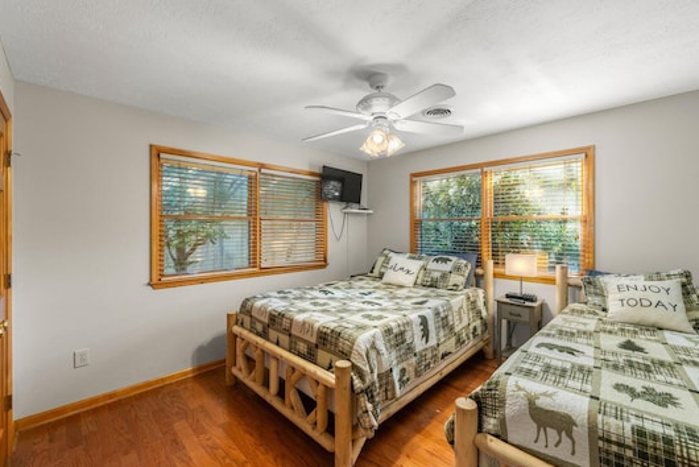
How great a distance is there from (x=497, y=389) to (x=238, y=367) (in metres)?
2.12

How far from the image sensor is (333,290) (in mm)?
3172

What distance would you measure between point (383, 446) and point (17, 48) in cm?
320

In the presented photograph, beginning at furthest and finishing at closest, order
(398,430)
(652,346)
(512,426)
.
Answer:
(398,430)
(652,346)
(512,426)

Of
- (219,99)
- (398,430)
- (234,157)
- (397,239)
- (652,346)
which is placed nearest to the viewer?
(652,346)

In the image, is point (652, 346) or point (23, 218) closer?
point (652, 346)

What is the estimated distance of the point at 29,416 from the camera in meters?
2.32

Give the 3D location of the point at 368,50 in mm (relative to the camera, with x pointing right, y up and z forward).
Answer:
(116, 1056, 1820)

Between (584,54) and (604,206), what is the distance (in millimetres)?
1480

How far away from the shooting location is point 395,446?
2022 mm

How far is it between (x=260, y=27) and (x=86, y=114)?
180 cm

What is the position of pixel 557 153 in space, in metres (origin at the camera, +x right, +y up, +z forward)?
(1.98, 0.76, 2.93)

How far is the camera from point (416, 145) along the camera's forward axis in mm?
3837

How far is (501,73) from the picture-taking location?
207 centimetres

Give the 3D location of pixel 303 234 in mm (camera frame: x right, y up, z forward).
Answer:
(-558, -5, 4020)

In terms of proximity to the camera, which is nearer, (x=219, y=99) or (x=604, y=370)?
(x=604, y=370)

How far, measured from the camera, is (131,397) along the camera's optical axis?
8.76 ft

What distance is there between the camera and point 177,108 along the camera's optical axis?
2.78m

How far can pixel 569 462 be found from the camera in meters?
1.12

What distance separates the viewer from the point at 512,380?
1352 mm

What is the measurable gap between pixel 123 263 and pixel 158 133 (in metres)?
1.15

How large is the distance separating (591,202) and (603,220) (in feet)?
0.61
